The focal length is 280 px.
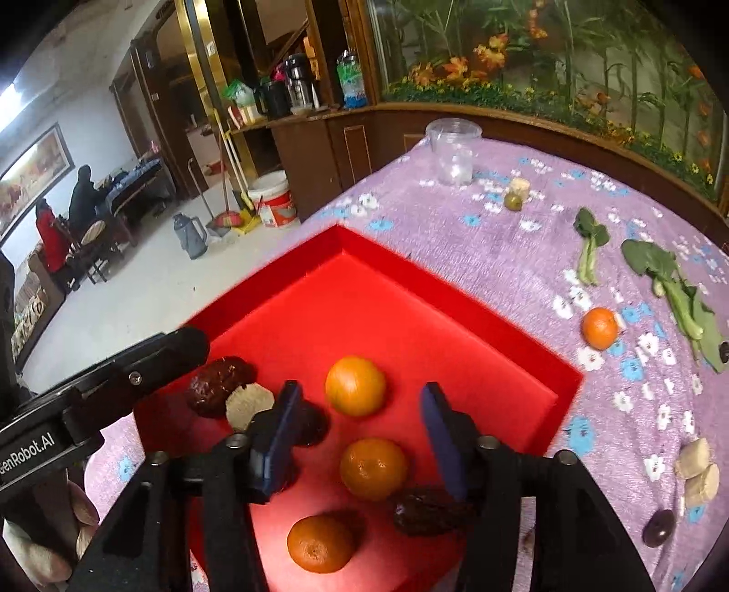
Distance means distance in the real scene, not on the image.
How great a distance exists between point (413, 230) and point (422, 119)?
3.552 ft

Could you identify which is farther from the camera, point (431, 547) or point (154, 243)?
point (154, 243)

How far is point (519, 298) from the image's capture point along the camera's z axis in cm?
20.9

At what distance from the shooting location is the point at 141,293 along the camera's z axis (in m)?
1.72

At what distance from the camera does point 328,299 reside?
23.1 centimetres

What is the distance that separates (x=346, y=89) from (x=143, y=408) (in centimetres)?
145.3

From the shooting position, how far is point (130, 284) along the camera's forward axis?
6.103 ft

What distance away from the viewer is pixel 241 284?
0.692 feet

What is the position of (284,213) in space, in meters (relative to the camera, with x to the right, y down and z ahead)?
(-0.506, -0.671, 1.730)

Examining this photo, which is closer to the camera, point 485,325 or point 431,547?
point 431,547

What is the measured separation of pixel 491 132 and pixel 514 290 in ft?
3.52

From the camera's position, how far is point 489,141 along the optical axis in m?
0.47

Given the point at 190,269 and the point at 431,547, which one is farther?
the point at 190,269

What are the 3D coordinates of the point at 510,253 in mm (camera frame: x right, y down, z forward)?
(149, -60, 243)

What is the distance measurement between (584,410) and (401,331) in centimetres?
15.0

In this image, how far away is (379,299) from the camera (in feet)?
0.73

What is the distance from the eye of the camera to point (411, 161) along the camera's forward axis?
0.41 meters
